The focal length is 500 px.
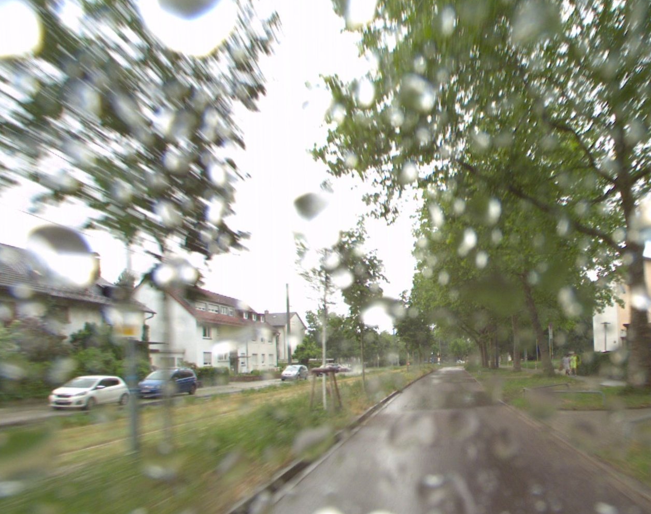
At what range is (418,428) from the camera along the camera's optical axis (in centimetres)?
1070

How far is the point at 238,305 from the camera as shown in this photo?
71.6 meters

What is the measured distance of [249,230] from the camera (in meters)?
6.72

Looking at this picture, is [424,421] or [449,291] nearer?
[424,421]

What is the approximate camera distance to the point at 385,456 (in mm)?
7528

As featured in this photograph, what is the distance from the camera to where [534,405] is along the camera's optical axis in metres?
13.2

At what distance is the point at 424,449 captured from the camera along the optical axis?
7.99 meters

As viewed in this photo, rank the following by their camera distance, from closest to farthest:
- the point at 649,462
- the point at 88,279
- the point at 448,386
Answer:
the point at 649,462 → the point at 448,386 → the point at 88,279

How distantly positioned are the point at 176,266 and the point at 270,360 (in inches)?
2592

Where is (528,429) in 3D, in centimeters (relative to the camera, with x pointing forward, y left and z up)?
(954, -424, -349)

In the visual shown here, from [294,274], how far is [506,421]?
6.88 meters

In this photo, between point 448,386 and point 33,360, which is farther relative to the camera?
point 33,360

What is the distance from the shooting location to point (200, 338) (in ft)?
176

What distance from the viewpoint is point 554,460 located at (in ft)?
20.9

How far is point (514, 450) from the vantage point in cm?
738

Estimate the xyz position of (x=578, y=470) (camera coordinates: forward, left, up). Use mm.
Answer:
(5810, -3338, -2746)

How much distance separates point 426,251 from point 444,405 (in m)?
12.9

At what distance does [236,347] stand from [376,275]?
145 feet

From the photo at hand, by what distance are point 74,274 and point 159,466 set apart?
132 feet

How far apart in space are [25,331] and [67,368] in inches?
118

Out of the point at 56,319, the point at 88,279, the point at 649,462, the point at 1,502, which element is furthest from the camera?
the point at 88,279

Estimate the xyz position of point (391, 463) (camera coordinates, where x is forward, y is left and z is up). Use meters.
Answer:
(6.91, -0.95, -2.94)

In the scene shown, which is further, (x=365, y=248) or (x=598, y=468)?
(x=365, y=248)
